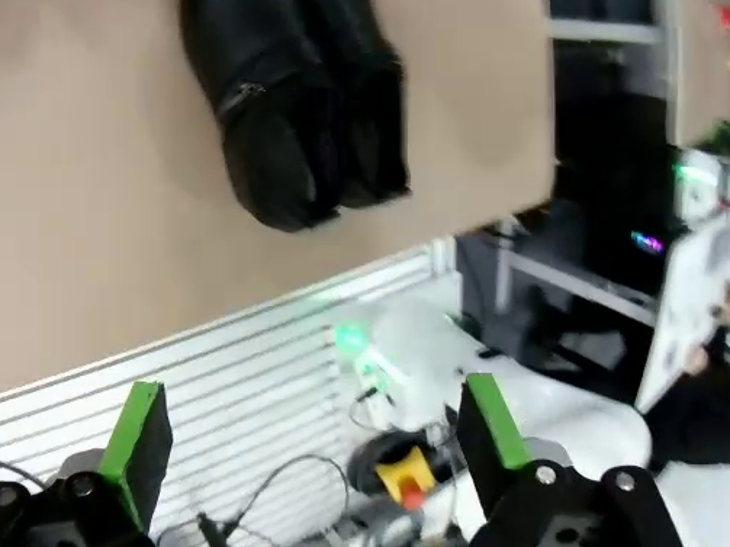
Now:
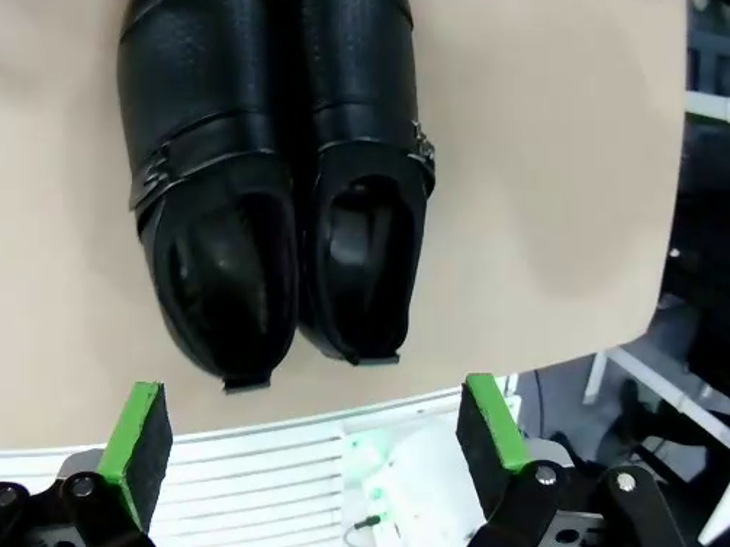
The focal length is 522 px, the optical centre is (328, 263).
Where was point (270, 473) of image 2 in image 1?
[278, 370]
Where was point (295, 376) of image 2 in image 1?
[311, 248]
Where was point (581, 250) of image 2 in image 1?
[489, 133]
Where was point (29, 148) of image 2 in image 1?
[111, 90]
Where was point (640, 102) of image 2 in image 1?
[514, 23]
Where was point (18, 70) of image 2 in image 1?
[97, 31]
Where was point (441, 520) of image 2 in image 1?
[428, 370]
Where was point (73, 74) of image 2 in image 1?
[141, 32]
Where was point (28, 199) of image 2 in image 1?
[112, 130]
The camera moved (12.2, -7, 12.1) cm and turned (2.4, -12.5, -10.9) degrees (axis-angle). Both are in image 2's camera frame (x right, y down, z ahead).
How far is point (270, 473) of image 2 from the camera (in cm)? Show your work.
In image 1: (278, 370)
Lens distortion: too large to triangulate
Depth by eye ≈ 57.6 cm
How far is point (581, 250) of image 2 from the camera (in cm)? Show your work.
In image 1: (489, 133)
Lens distortion: too large to triangulate
Depth by eye ≈ 42.6 cm
